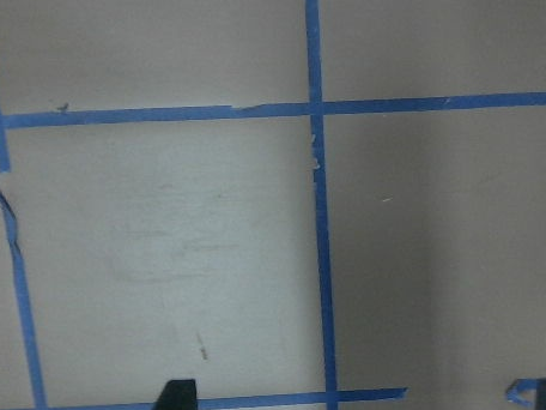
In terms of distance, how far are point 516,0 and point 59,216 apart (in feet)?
1.269

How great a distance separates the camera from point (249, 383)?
46.7cm

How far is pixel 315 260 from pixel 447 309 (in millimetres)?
116

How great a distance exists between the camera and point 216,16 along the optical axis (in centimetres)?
41.3

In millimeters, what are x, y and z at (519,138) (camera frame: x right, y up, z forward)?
(192, 52, 418)

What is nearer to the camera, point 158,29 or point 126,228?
point 158,29

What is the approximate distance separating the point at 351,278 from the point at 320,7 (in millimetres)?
211

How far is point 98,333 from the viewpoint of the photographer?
0.466m

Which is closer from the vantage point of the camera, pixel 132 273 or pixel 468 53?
pixel 468 53

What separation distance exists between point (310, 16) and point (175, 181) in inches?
6.40

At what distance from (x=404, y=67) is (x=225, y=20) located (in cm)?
13.8

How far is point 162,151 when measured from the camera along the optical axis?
0.435 meters

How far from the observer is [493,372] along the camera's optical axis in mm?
455

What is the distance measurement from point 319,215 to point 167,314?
148 mm

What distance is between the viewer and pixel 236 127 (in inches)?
16.86

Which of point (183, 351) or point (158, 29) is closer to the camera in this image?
point (158, 29)

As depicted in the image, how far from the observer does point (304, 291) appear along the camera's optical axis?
1.477 ft

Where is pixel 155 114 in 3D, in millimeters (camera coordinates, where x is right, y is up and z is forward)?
(-89, 69, 430)

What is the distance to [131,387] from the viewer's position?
1.553ft

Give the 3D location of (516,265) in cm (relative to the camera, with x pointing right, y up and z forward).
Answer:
(19.7, -4.9, 43.7)

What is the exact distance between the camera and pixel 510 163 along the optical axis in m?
0.422
